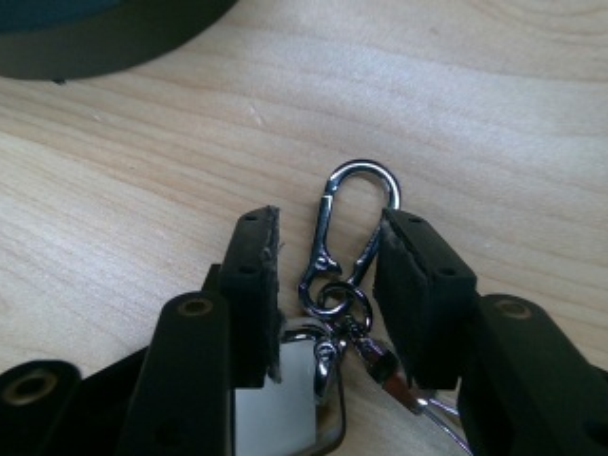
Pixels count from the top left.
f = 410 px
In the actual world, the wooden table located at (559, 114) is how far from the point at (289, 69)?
0.079 metres
